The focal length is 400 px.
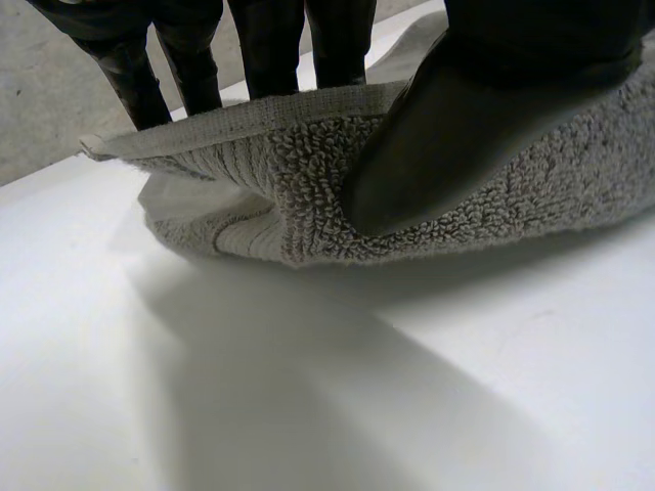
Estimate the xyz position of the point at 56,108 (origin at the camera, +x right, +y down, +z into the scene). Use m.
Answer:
(-0.393, -0.203, 0.576)

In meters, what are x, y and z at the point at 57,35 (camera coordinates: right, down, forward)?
(-0.375, -0.296, 0.551)

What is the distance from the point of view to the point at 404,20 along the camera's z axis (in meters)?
0.824

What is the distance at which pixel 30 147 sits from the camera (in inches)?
22.54

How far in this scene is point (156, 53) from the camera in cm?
62.8

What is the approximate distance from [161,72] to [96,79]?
96 mm

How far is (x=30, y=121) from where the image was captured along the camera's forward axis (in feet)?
1.848

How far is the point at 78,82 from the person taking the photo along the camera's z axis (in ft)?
1.907

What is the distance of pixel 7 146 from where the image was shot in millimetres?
558

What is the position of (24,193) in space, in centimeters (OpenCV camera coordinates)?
(-38.2, -6.9, 49.9)

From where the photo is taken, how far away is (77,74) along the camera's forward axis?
1.894ft

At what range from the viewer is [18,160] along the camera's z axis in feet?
1.868

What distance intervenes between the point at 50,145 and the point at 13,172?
2.42 inches

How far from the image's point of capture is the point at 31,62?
0.544m

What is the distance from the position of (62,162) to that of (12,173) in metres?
0.070
